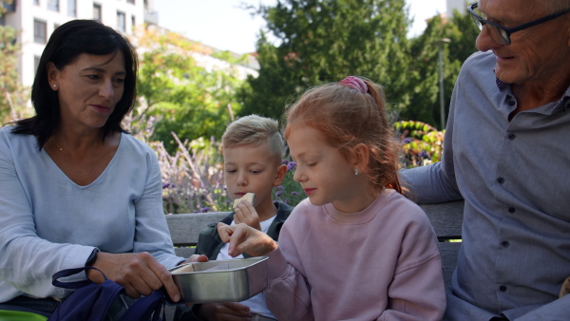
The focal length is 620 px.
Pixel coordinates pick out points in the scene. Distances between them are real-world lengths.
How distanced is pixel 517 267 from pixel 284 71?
18.1m

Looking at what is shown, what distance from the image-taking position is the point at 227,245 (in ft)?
9.02

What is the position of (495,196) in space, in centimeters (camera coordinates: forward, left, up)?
(214, -73, -12)

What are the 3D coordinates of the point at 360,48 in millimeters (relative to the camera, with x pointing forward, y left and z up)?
(19641, -2404, 3553)

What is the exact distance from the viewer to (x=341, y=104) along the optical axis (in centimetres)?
225

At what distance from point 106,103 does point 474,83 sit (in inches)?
62.1

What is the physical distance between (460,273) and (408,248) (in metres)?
0.32

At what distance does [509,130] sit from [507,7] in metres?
0.42

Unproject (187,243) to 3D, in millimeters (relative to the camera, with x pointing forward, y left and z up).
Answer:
(3330, 525, -449)

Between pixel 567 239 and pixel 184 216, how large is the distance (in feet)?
6.42

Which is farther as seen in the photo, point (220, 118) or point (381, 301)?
point (220, 118)

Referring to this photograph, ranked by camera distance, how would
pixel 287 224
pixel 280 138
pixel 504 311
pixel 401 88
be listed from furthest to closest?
pixel 401 88
pixel 280 138
pixel 287 224
pixel 504 311

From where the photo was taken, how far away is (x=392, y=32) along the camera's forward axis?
69.2ft

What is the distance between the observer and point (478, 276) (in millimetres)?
2186

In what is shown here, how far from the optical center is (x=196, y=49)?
25.4 m

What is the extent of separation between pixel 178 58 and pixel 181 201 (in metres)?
21.3

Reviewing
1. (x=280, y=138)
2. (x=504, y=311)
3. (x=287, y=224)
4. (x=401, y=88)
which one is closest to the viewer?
(x=504, y=311)

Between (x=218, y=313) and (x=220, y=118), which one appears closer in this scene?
(x=218, y=313)

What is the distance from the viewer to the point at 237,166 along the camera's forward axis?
2.79 m

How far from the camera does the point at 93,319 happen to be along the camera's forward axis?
200cm

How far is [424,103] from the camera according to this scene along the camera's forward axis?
69.0 feet

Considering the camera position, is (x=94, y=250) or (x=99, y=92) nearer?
(x=94, y=250)

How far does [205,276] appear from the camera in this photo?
1975 millimetres
